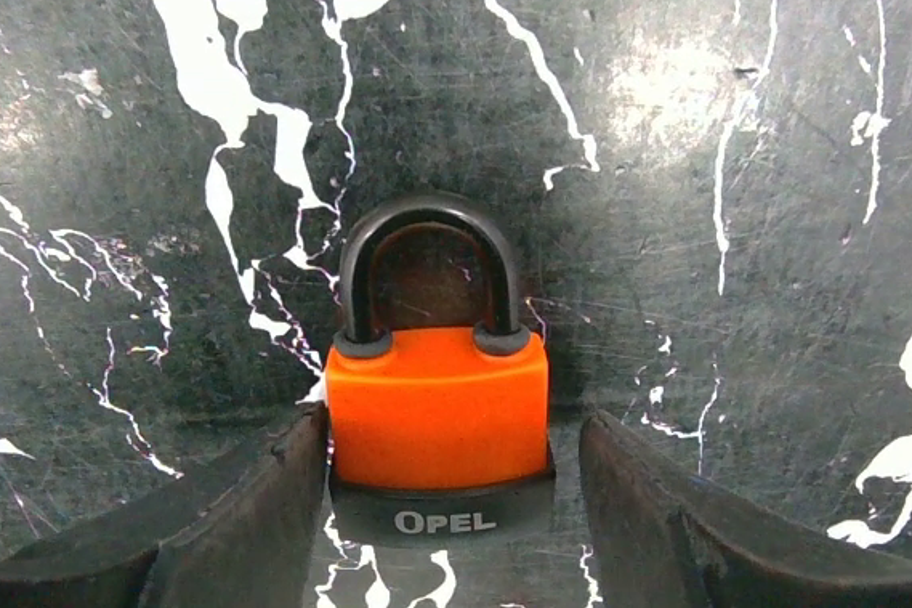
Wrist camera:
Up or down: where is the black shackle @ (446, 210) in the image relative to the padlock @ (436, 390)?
up
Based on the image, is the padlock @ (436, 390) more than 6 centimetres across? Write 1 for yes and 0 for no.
0
